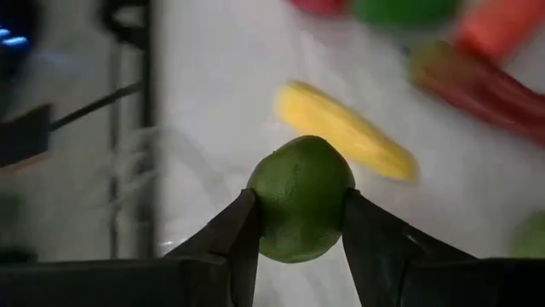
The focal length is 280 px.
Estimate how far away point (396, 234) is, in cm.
6.9
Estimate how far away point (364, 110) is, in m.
0.234
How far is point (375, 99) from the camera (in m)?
0.231
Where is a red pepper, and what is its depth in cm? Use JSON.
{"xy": [461, 78], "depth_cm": 18.0}
